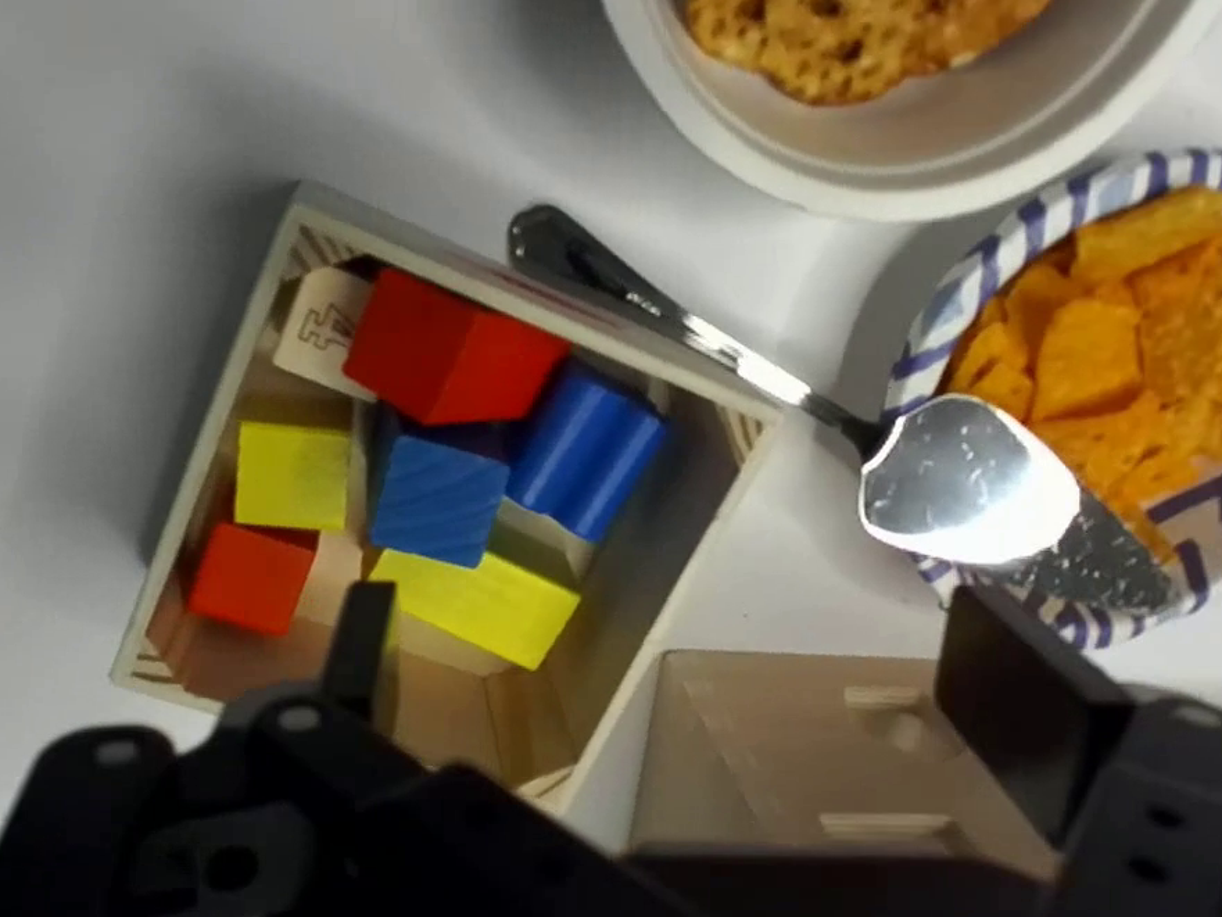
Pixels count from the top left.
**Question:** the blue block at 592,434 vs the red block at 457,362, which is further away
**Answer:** The blue block.

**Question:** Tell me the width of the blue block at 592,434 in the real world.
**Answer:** 34 millimeters.

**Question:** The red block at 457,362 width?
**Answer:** 30 millimeters.

